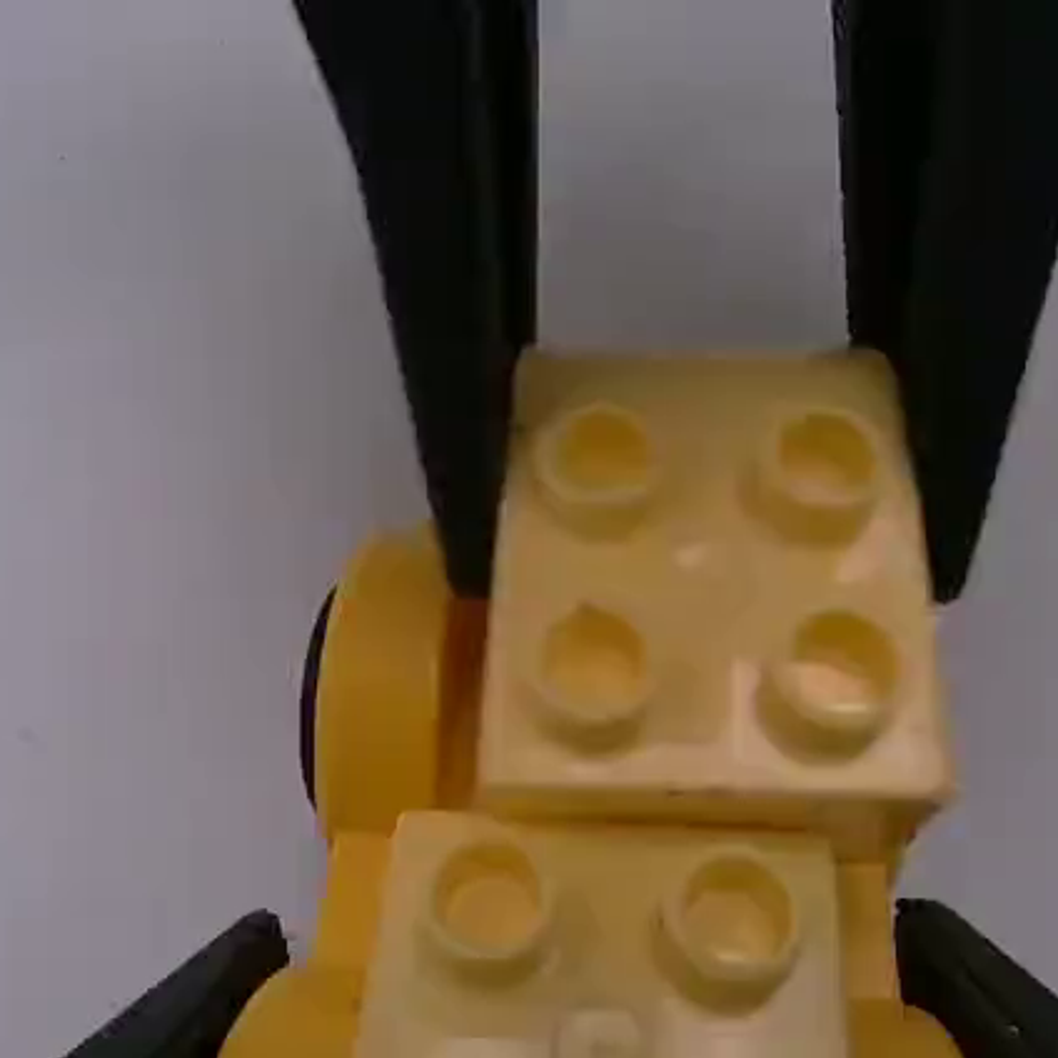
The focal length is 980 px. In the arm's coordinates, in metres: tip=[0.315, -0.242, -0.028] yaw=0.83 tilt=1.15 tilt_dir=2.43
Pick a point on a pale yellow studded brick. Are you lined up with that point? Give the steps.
Pale yellow studded brick: at (607, 961)
Spot straight below the gripper: (592, 961)
Gap right in the picture ≈ 0.002 m
Gap up in the picture ≈ -0.010 m
Picture right, in the arm's axes = (cos(yaw), sin(yaw)) = (cos(0.83), sin(0.83)) = (0.675, 0.738)
Picture up, in the arm's axes = (-sin(yaw), cos(yaw)) = (-0.738, 0.675)
Move = gap right · picture right + gap up · picture up = 0.002 · (0.675, 0.738) + (-0.010) · (-0.738, 0.675) = (0.009, -0.005) m
Goal = tip + move = (0.315, -0.242) + (0.009, -0.005) = (0.324, -0.247) m
Length of the move = √(0.009² + (-0.005)²) = 0.010 m
Lined up (within 0.02 m)? 0.010 < 0.02, so yes
